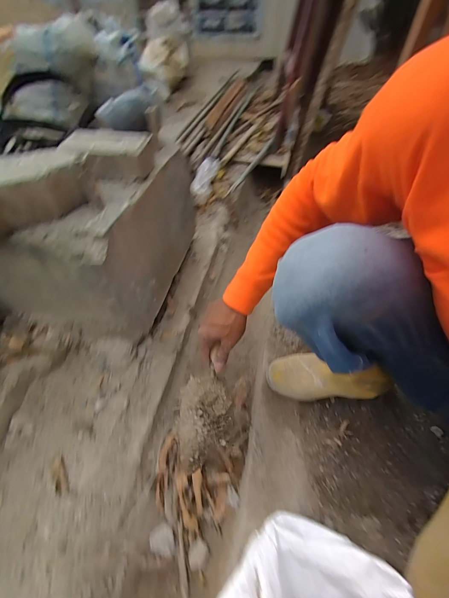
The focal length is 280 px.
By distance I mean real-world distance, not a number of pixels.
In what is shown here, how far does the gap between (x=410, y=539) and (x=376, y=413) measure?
19.4 centimetres

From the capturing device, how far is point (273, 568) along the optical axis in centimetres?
37.6

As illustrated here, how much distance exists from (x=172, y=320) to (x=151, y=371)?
15.9 centimetres

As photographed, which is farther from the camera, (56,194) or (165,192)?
(165,192)

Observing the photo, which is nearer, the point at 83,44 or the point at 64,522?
the point at 64,522

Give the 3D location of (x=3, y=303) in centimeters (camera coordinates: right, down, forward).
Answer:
(-49.3, 1.0, 61.8)

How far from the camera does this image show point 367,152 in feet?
0.789

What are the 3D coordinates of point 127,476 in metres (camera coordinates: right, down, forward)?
(-0.189, 0.346, 0.540)

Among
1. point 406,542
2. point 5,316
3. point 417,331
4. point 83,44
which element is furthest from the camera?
point 83,44

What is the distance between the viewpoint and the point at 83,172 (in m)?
0.446

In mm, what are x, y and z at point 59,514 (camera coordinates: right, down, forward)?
(-287, 374, 483)

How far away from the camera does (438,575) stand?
14.75 inches

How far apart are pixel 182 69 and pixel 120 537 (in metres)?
2.840

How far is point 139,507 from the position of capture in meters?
0.539

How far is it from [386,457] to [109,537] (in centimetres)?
51.6

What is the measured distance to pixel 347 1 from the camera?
0.868m

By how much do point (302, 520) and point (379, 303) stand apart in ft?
1.193

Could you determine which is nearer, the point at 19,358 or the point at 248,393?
the point at 19,358

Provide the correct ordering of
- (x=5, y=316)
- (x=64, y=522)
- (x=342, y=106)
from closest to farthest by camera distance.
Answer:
(x=64, y=522) → (x=5, y=316) → (x=342, y=106)

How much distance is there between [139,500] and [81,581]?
0.427 ft

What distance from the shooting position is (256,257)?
1.491 ft

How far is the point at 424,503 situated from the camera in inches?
17.87

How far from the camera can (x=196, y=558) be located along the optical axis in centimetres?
54.6
